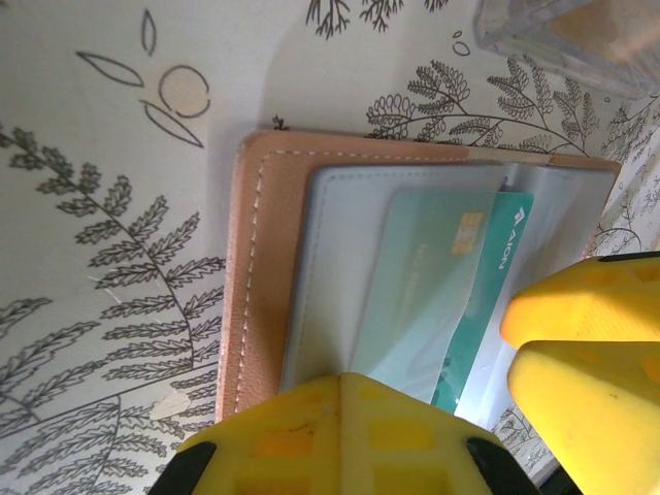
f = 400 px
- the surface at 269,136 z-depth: 64 mm.
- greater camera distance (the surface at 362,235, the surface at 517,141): The surface at 517,141.
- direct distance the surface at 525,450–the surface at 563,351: 218 mm.
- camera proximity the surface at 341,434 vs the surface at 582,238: The surface at 341,434.
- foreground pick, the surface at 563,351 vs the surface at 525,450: The surface at 563,351.
